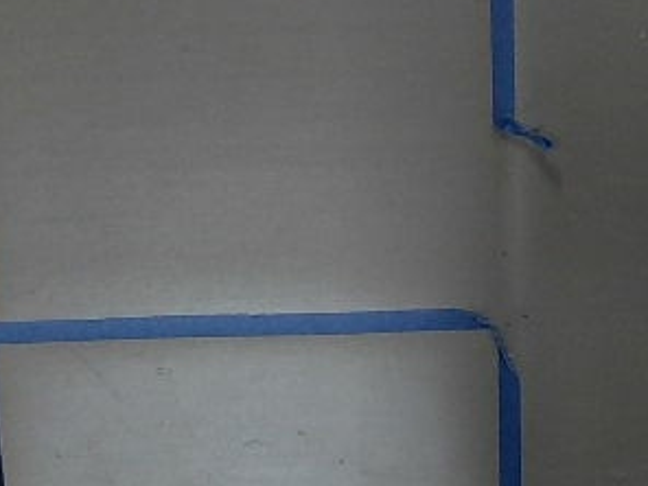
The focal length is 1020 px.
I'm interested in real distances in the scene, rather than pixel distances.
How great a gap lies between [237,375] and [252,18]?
0.159 metres

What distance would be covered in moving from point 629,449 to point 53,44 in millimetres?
315

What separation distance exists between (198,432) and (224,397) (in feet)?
0.067

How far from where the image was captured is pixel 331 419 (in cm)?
46.5

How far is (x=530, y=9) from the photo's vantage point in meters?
0.444

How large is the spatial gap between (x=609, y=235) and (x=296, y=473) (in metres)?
0.180

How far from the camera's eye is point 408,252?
0.456 m

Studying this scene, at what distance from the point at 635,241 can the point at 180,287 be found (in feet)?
0.677

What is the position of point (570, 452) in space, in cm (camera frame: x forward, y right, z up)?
(45.3, 11.3, -9.6)

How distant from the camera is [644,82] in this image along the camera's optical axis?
0.440 metres

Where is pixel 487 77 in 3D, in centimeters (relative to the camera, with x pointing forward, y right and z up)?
(44.8, 7.2, 7.3)

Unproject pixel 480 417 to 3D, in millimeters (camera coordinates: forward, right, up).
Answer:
(457, 71, -80)

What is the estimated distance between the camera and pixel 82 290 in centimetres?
47.4

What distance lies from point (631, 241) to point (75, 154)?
25.1 cm

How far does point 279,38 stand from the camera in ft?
1.501

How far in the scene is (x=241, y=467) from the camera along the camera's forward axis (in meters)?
0.471

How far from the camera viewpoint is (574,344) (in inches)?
17.72

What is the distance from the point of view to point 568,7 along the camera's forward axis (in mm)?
442
